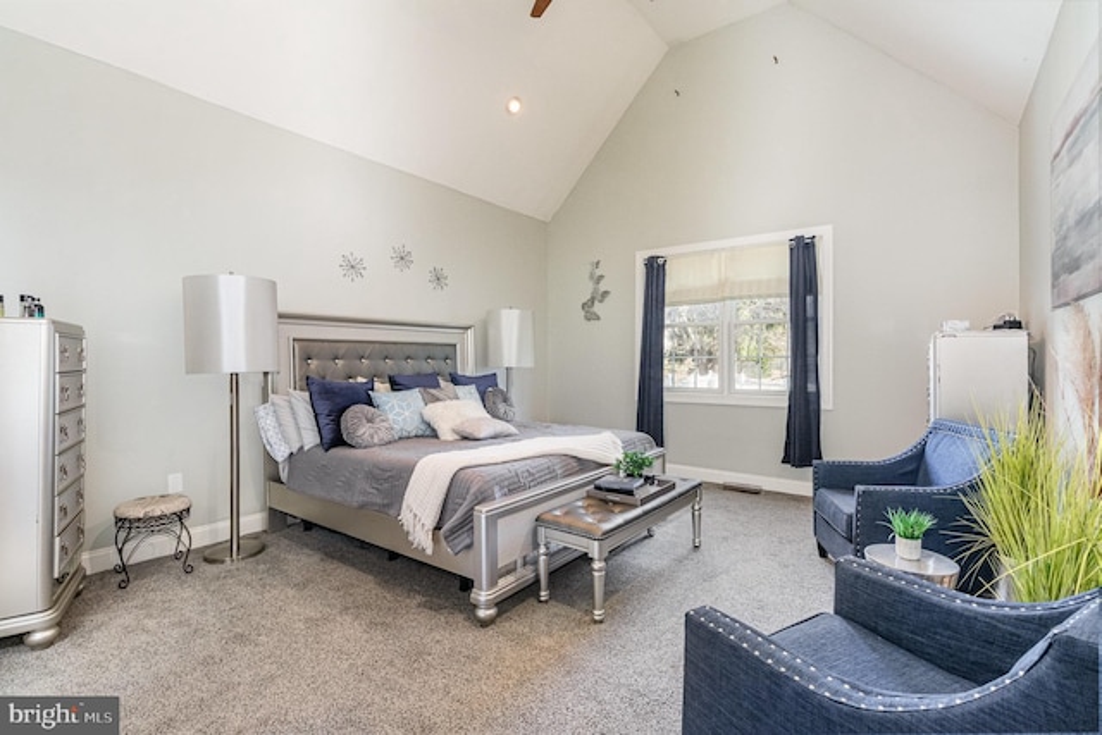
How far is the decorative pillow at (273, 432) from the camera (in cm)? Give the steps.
Opposite edges: (259, 405), (283, 460)
Actual size ≈ 39.9 cm
Apparent size = √((283 − 259)² + (460 − 405)²) = 60 px
Focal length ≈ 520 px
Depth = focal length × actual size / apparent size = 520 × 39.9 / 60 = 345.8 cm
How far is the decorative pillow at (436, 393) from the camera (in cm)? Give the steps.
Opposite edges: (420, 395), (455, 388)
Actual size ≈ 27.9 cm
Apparent size = √((455 − 420)² + (395 − 388)²) = 36 px
Depth = focal length × actual size / apparent size = 520 × 27.9 / 36 = 403.0 cm
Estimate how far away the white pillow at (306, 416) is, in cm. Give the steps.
Opposite edges: (296, 390), (312, 448)
Actual size ≈ 40.0 cm
Apparent size = √((312 − 296)² + (448 − 390)²) = 60 px
Depth = focal length × actual size / apparent size = 520 × 40.0 / 60 = 346.7 cm
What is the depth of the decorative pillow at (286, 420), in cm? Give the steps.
Opposite edges: (277, 394), (298, 451)
Actual size ≈ 40.4 cm
Apparent size = √((298 − 277)² + (451 − 394)²) = 61 px
Depth = focal length × actual size / apparent size = 520 × 40.4 / 61 = 344.4 cm
